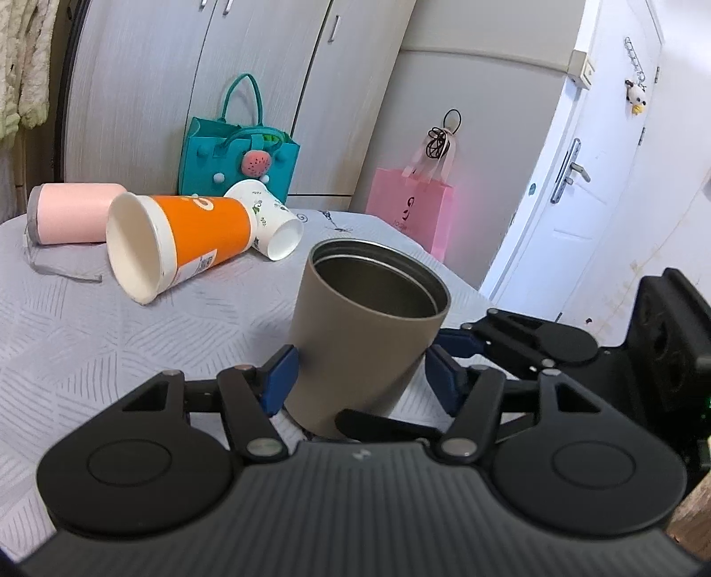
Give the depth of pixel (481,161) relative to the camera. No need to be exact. 90 centimeters
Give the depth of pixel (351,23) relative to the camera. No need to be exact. 89 centimeters
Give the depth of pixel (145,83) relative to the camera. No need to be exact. 62 centimeters
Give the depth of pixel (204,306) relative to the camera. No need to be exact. 25 centimeters
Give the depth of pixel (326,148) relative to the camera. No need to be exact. 114 centimeters
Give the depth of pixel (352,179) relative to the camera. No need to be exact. 130 centimeters
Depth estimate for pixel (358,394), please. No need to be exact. 15 centimeters
